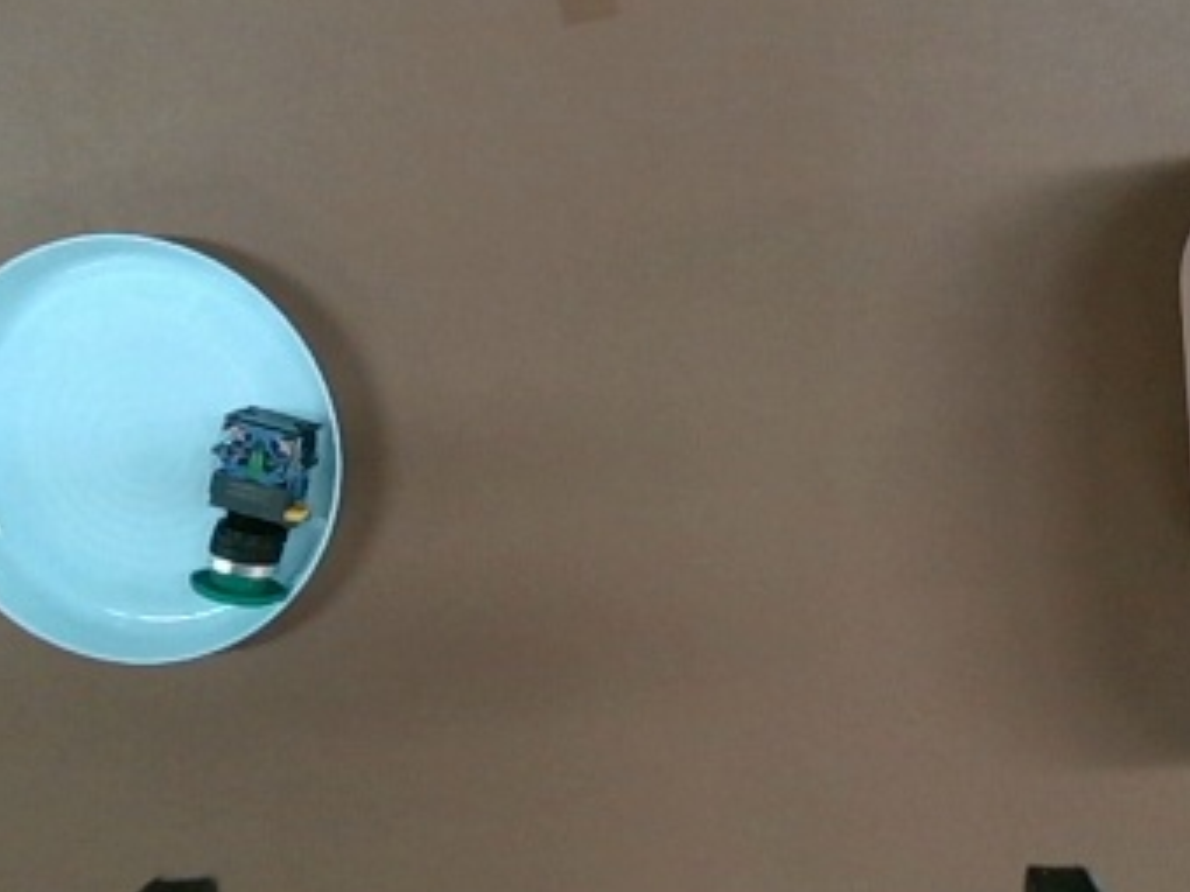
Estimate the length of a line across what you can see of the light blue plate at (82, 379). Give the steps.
Physical size ≈ 18.5 cm
Edges: (129, 236), (129, 662)
Size in the image = 662 - 236 = 426 px
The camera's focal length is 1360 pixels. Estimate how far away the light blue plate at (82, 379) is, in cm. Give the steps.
Depth = focal length × physical size / size in the image = 1360 × 18.5 / 426 = 59.1 cm
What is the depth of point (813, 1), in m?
0.545
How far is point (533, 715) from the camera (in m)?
0.599
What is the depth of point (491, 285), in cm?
57.1
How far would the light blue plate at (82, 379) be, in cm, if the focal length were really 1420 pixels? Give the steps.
Depth = focal length × physical size / size in the image = 1420 × 18.5 / 426 = 61.7 cm
